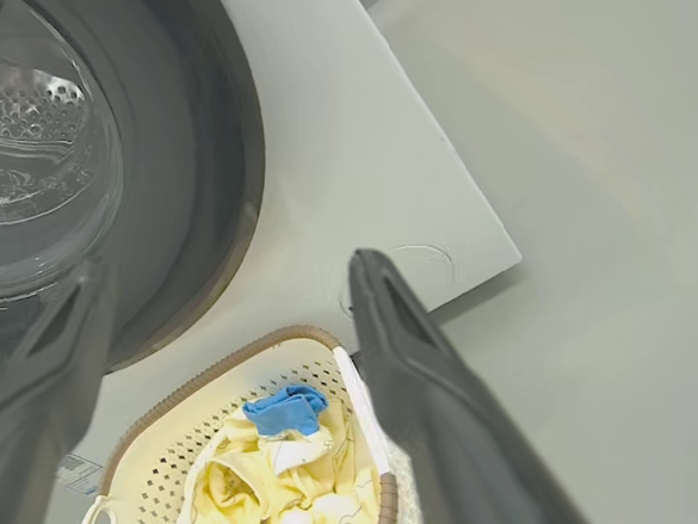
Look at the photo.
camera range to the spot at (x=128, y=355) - 0.485m.
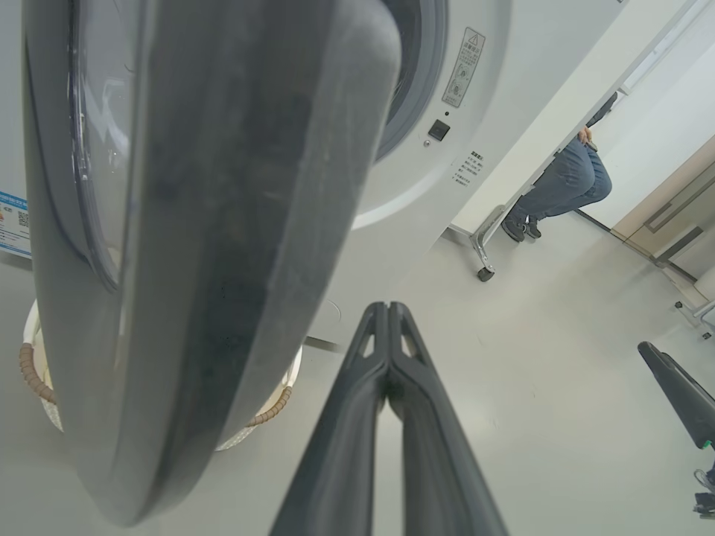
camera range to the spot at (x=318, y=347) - 0.719m.
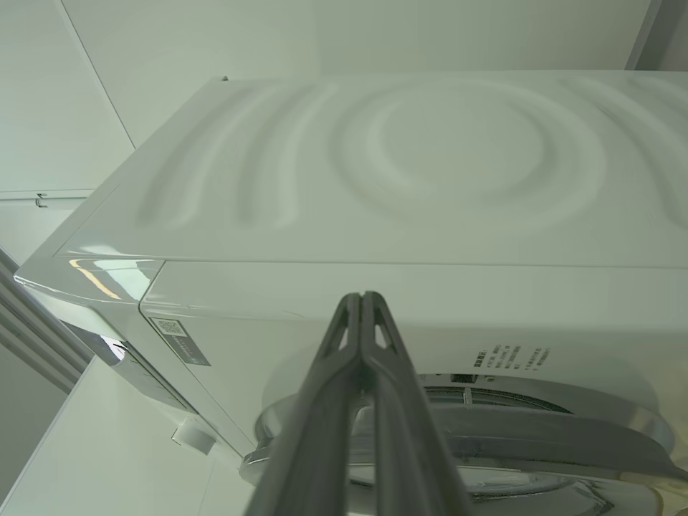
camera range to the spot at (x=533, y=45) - 0.598m.
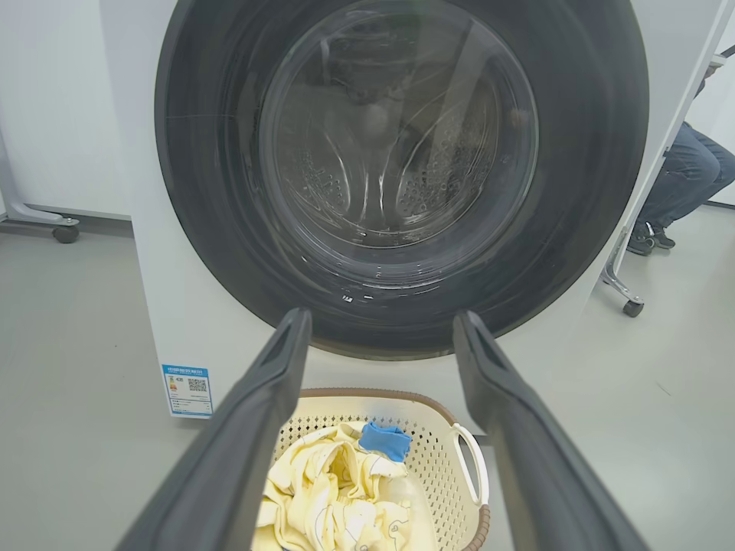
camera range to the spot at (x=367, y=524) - 0.432m.
